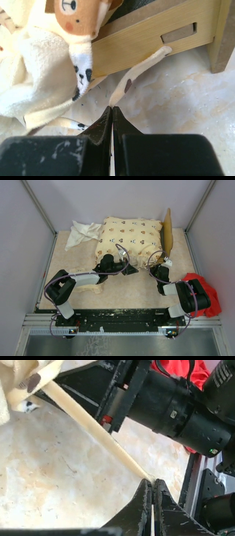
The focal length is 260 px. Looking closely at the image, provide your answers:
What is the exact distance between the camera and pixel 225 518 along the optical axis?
405 mm

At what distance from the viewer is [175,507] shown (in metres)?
0.10

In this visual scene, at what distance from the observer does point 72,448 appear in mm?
328

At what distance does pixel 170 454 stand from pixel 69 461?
0.686ft

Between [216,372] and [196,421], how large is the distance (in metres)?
0.05

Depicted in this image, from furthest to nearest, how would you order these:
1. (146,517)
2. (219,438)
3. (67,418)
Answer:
(67,418) → (219,438) → (146,517)

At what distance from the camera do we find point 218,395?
21.6 centimetres

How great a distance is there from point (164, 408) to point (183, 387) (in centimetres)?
3.1

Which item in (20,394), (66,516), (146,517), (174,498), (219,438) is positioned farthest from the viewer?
(174,498)

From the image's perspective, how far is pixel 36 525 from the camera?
266 mm

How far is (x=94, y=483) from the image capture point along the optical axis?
1.080 ft

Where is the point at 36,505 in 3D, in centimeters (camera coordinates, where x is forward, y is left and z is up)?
(27.4, 8.2, -5.9)

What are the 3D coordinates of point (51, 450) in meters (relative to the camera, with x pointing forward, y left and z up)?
(0.309, 0.075, -0.004)

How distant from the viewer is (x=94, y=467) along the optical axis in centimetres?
33.9

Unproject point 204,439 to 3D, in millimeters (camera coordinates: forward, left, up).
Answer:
(250, -88, 8)

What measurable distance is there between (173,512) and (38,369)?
165 mm

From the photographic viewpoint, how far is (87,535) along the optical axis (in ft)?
0.11

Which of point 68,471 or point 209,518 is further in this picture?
point 209,518

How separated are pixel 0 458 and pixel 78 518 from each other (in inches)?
4.05

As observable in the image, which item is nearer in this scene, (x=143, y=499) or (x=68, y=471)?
(x=143, y=499)

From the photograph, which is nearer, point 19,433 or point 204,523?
point 19,433

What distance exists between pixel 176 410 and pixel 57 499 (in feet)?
0.53

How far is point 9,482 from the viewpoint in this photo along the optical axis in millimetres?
267
